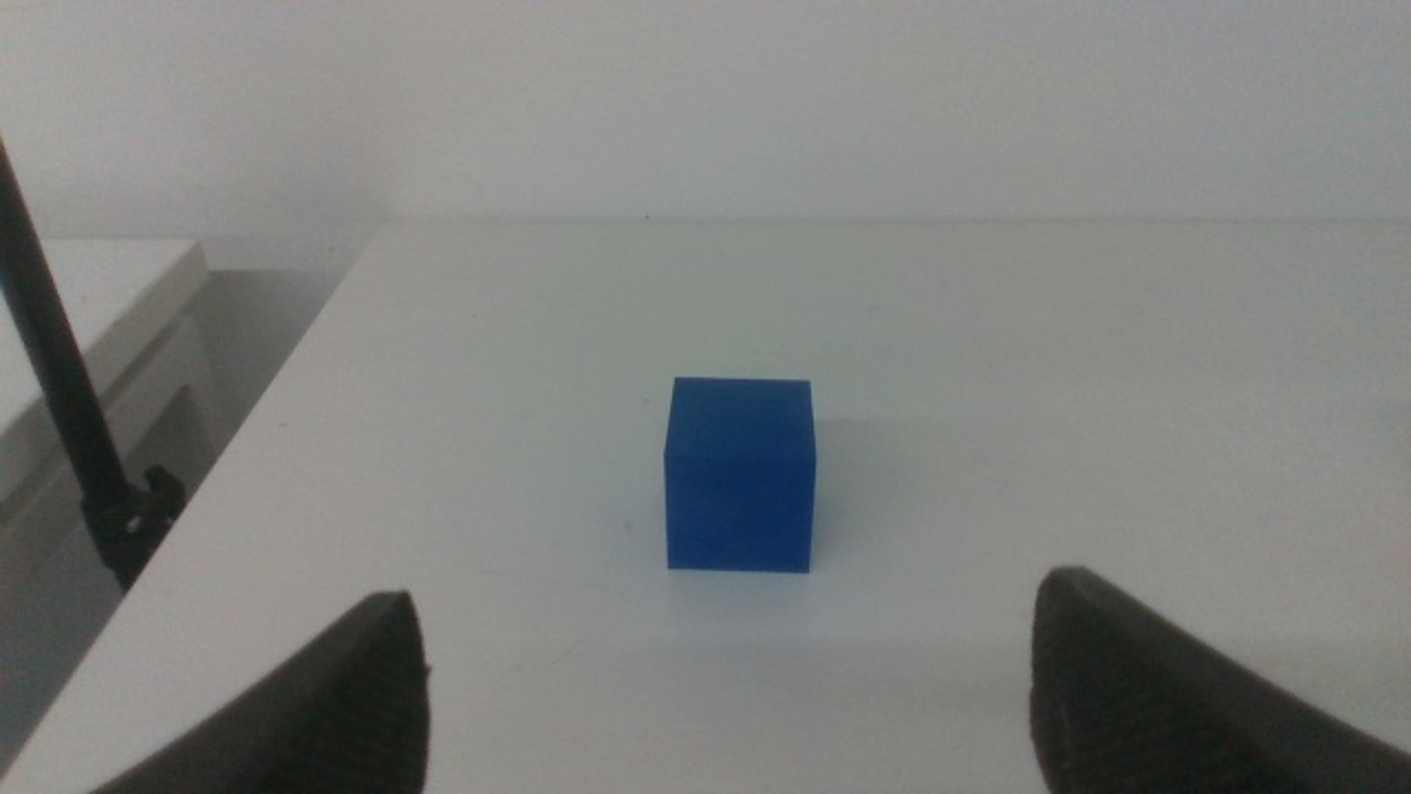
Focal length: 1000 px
Looking at the picture, what's the actual width of the blue cube? Give it in centimetres. Return JSON.
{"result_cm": 4.9}
Quick check: how far is the thin dark rod @ (x=67, y=376) from the blue cube @ (x=744, y=473)? Give it in centimetres. Return JSON.
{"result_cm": 31.0}
distance from camera to the blue cube? Give it in centimetres. Return JSON.
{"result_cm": 32.8}
